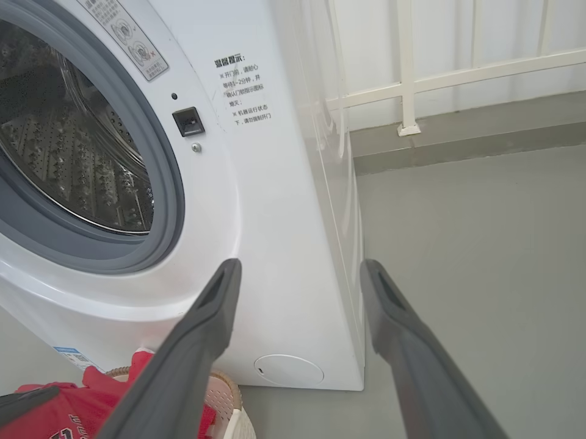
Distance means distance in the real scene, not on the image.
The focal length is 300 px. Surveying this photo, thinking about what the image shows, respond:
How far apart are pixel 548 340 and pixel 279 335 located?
414mm

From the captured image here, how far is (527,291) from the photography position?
520mm

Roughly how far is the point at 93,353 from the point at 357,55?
0.976 meters

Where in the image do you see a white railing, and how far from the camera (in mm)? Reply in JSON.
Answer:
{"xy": [407, 79], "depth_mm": 876}

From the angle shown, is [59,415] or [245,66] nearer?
[245,66]

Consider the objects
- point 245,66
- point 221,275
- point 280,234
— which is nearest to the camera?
point 221,275

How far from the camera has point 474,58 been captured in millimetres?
831

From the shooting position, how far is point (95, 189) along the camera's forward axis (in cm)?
56.5

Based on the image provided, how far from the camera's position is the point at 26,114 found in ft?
1.545

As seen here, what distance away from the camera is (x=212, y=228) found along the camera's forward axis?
0.308 meters

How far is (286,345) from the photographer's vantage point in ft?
1.261

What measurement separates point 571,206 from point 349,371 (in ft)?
2.143

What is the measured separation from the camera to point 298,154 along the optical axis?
223 mm

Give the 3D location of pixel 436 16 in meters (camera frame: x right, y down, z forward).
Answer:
(0.390, -0.551, 0.798)

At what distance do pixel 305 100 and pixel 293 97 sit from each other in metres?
0.019

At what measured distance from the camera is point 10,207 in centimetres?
37.6

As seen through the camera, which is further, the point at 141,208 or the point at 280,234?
the point at 141,208

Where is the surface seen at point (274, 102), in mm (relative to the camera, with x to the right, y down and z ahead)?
(-12, -79, 204)
